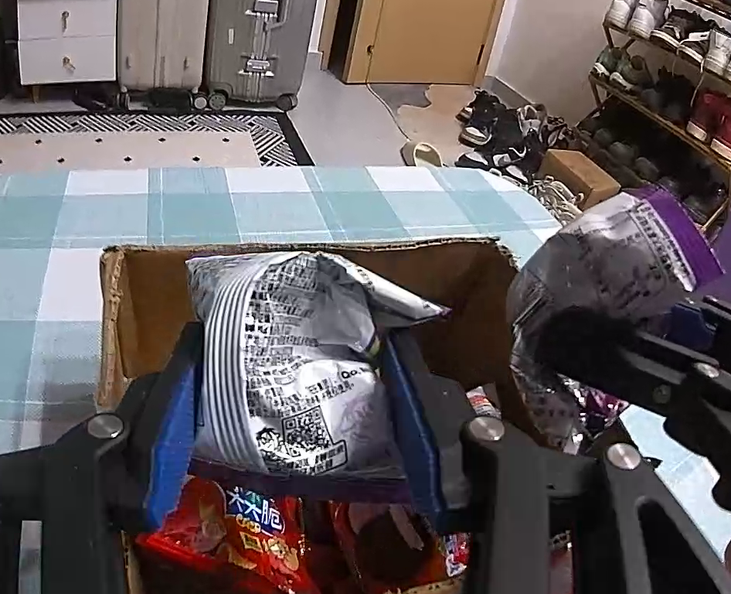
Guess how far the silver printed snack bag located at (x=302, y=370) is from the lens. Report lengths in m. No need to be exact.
0.11 meters from the camera.

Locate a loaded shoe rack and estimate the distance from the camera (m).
(x=689, y=54), 1.40 meters

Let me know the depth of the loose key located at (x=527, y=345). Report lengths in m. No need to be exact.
I can't answer that: there isn't a loose key in the photo.

